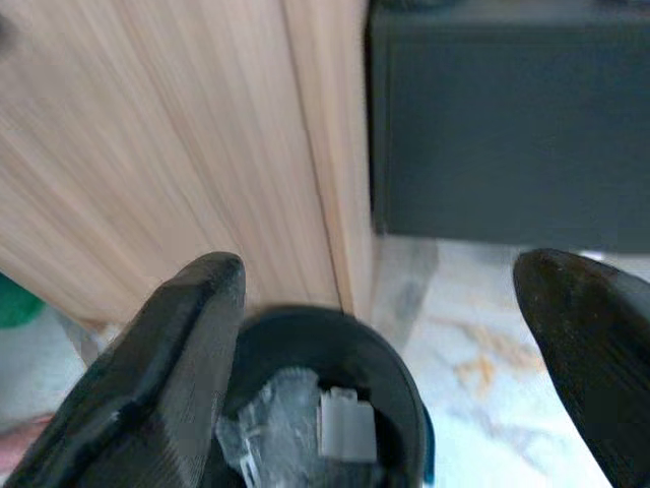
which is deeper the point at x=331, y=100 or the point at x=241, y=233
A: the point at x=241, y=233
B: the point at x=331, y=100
A
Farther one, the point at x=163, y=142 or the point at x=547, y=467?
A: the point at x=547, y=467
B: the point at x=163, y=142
A
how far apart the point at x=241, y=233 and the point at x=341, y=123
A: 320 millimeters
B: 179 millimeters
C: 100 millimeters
B
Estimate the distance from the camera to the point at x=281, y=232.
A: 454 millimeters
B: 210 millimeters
A
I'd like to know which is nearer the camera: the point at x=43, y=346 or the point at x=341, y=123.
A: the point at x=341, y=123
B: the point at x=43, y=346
A
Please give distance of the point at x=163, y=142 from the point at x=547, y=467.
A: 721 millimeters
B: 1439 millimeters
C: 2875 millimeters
A
